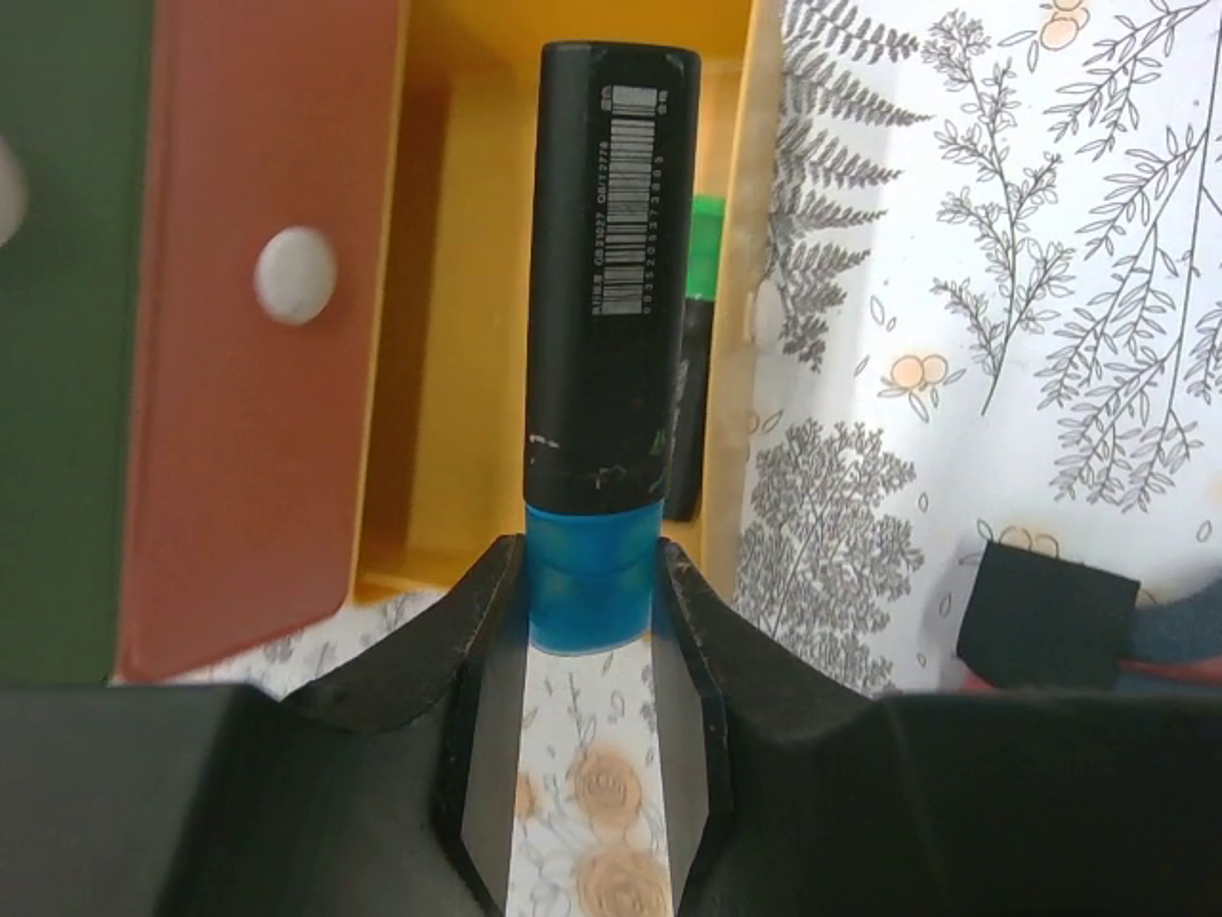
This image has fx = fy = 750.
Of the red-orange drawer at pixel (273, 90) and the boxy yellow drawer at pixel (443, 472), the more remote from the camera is the boxy yellow drawer.
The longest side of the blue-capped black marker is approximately four inches.
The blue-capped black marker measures one inch across.
